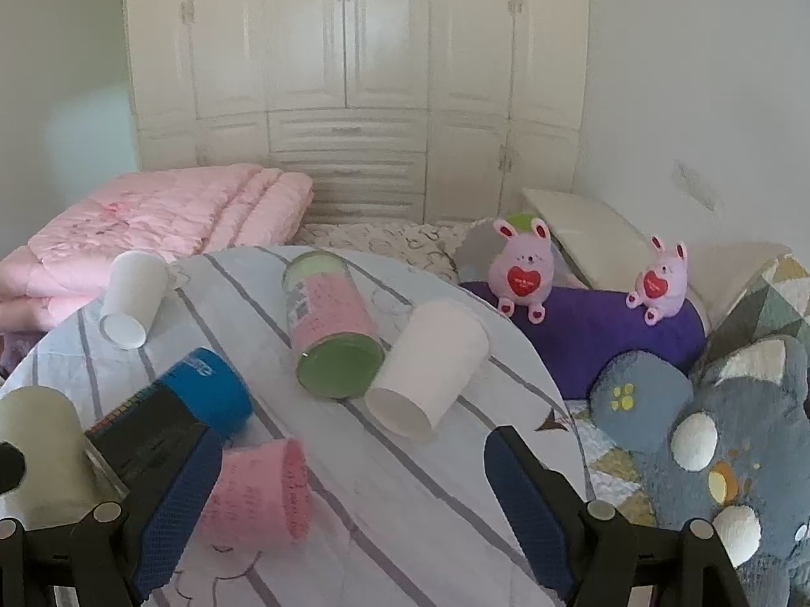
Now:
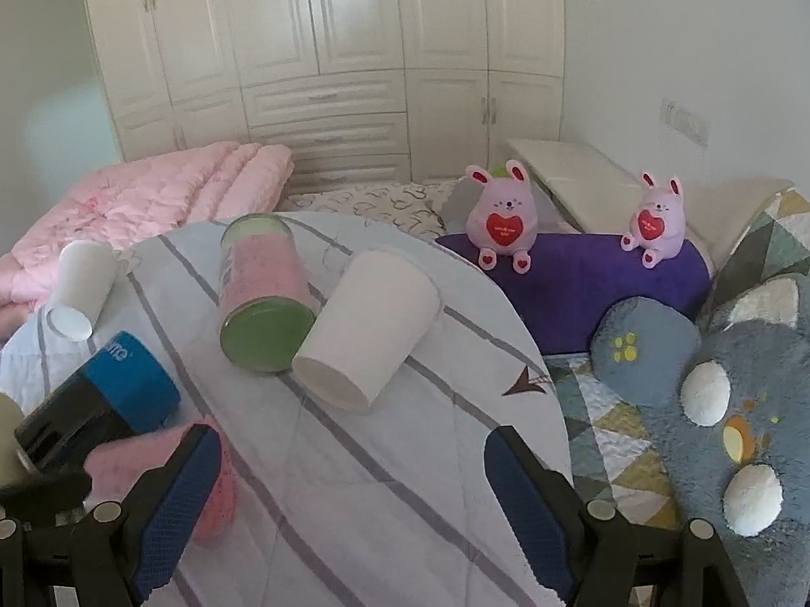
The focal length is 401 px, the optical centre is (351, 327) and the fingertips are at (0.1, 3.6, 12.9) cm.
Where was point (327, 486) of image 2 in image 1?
[394, 501]
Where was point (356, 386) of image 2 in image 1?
[427, 418]
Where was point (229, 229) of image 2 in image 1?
[294, 263]
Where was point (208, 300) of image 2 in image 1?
[265, 326]
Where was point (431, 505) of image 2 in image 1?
[484, 520]
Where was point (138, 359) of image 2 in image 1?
[221, 376]
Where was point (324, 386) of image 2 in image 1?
[392, 415]
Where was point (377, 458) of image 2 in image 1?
[436, 479]
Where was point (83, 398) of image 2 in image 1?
[165, 409]
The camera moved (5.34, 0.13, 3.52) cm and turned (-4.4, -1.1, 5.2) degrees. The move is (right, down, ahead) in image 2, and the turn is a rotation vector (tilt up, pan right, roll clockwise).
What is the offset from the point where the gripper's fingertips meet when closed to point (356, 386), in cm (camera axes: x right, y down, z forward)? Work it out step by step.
Same point in image 1: (427, 418)
Lens distortion: small
Corrected for the turn = (427, 418) rotated by (4.4, 1.1, -5.2) degrees = (440, 379)
Disparity in x = 440 - 356 = 84 px
Pixels from centre = 440 - 351 = 89 px
Depth = (focal length * move right - pixels from centre * move ahead) / disparity = (401 * 5.34 - 89 * 3.52) / 84 = (2141.34 - 313.28) / 84 = 1828.06 / 84 = 21.8 cm
Right of the camera = (x - centre x) * depth / focal length = (356 - 351) * 21.8 / 401 = 0.3 cm
Down from the camera = (y - centre y) * depth / focal length = (386 - 327) * 21.8 / 401 = 3.2 cm
Offset = (right, down, depth) - fingertips = (0.3, 3.2, 21.8) - (0.1, 3.6, 12.9) = (0.2, -0.4, 8.9) cm
Between the fingers? no
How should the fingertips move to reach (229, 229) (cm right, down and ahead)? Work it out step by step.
Same point in image 1: (294, 263)
Lens distortion: too large to triangulate
Depth by eye: about 32.5 cm
Right of the camera: about -10.4 cm
Down from the camera: about -8.4 cm
Offset = (right, down, depth) - fingertips = (-10.4, -8.4, 32.5) - (0.1, 3.6, 12.9) = (-10.5, -12.0, 19.6) cm
Between the fingers? no
